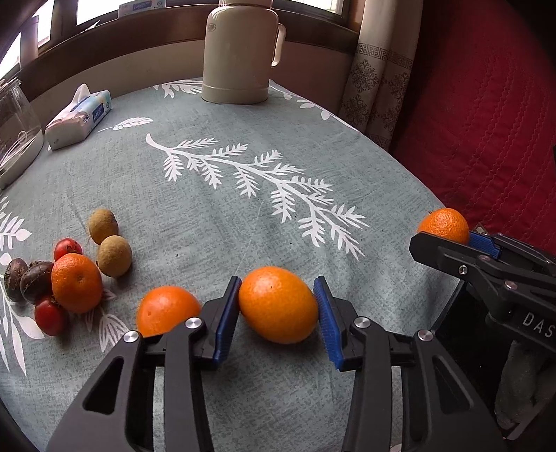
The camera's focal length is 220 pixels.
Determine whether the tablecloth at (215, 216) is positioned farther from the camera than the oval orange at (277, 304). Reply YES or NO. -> YES.
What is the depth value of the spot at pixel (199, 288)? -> 12.6 centimeters, roughly.
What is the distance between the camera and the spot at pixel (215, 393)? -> I'd estimate 8.6 centimeters.
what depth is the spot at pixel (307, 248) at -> I'd estimate 15.7 centimeters.
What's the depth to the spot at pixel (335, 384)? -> 9.6 centimeters, roughly.
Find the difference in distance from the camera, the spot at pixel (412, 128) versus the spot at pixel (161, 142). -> Depth difference is 55.7 centimeters.
